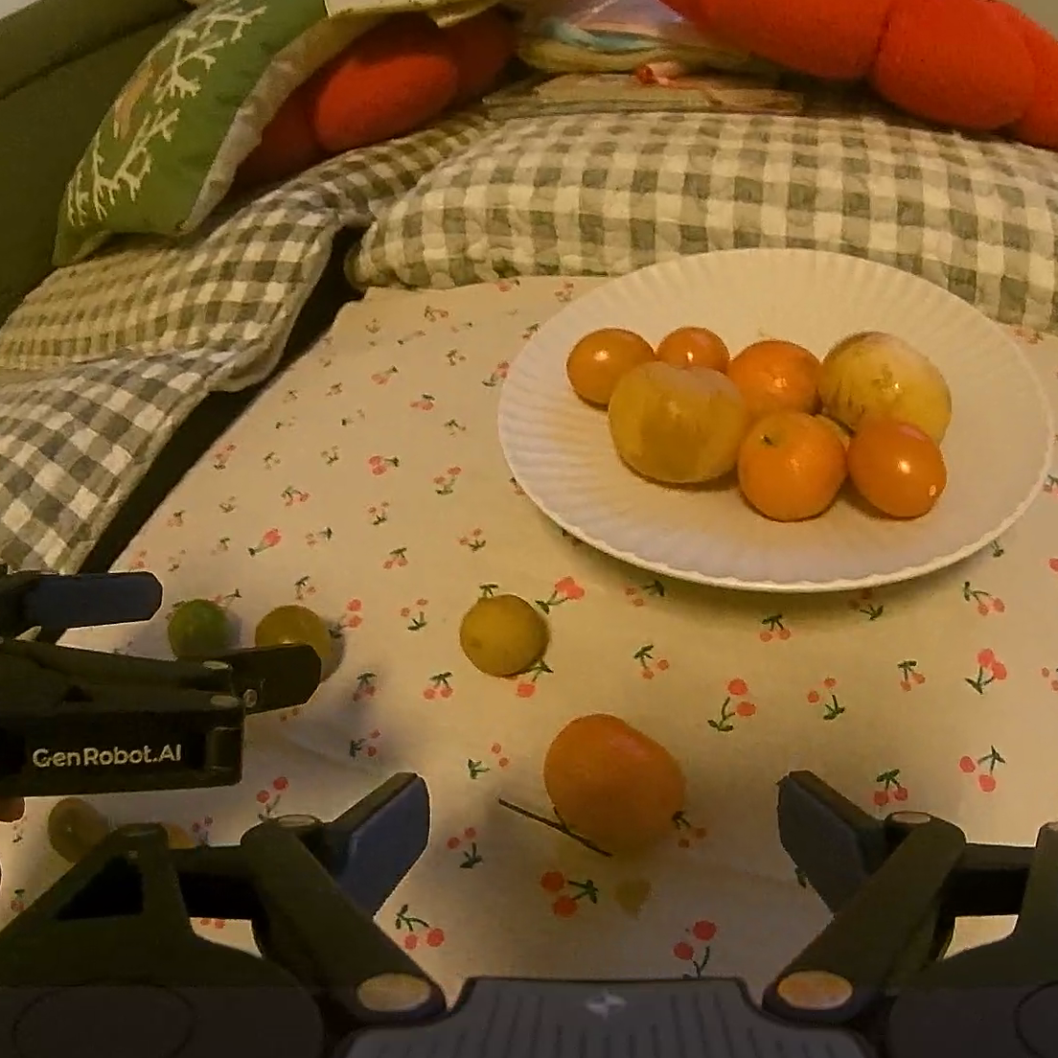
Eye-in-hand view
The yellow-green fruit seen at (504, 635) is roughly 2.8 cm across.
Looking through the camera, the white plate is about 29.9 cm away.
Along the camera's viewing axis, the orange fruit seen at (792, 462) is 22.1 cm out.
